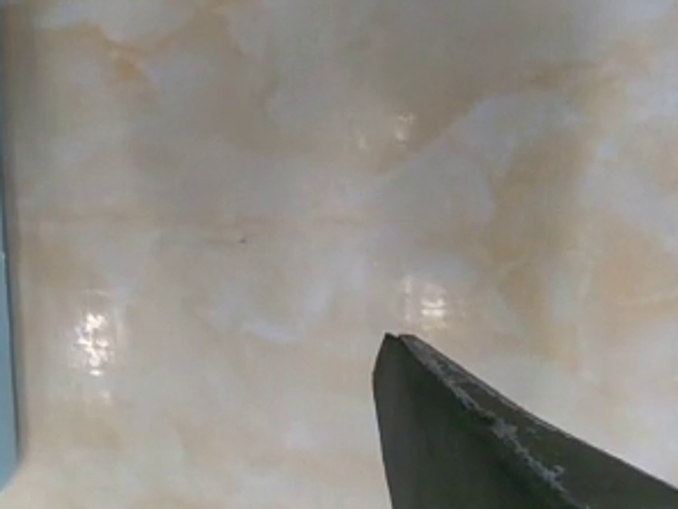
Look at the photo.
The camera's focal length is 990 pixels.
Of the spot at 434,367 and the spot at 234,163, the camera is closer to the spot at 434,367.
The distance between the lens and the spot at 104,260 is eight inches.
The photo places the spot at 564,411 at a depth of eight inches.
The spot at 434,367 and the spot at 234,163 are three inches apart.
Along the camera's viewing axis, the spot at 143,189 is eight inches out.
